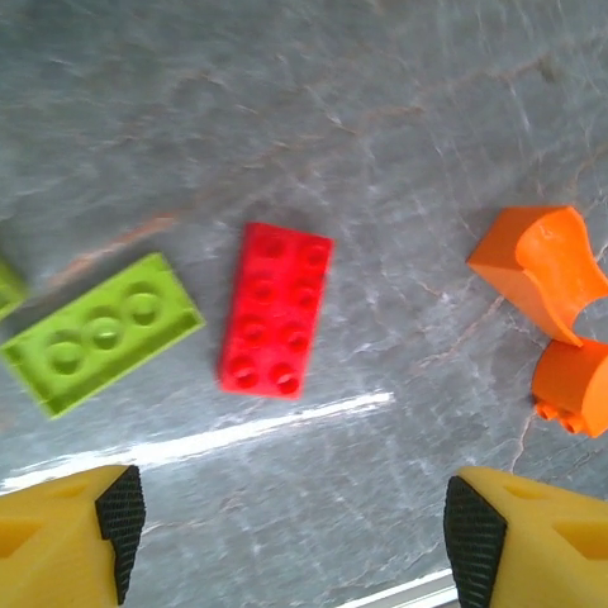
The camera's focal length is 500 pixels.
Query: Would pulling the red brick at pixel (278, 308) toward the lime rectangular brick at pixel (101, 332) mean dragging it to the right in the image?
Result: no
Query: Seen from the camera, does reaching the lime rectangular brick at pixel (101, 332) from its right put the hand between the red brick at pixel (278, 308) and the lime rectangular brick at pixel (101, 332)?
Result: yes
